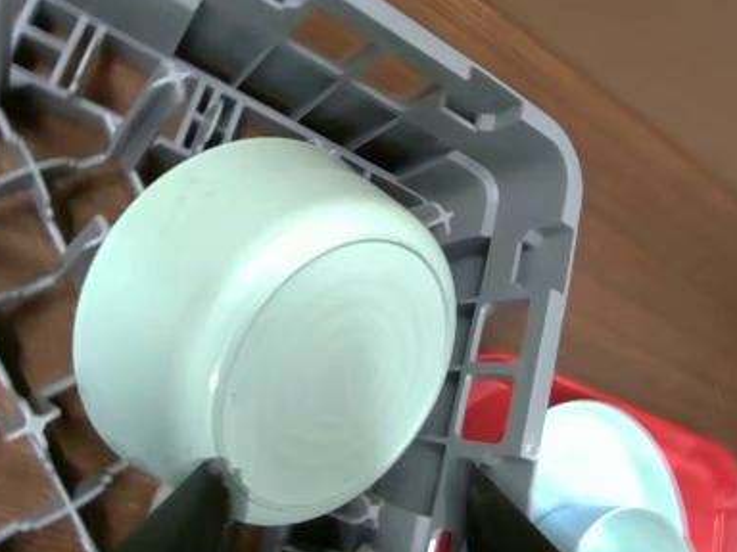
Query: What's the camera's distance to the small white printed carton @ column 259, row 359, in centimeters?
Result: can't see any small white printed carton
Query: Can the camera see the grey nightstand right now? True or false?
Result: false
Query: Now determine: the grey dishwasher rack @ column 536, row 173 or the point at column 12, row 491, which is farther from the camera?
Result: the grey dishwasher rack @ column 536, row 173
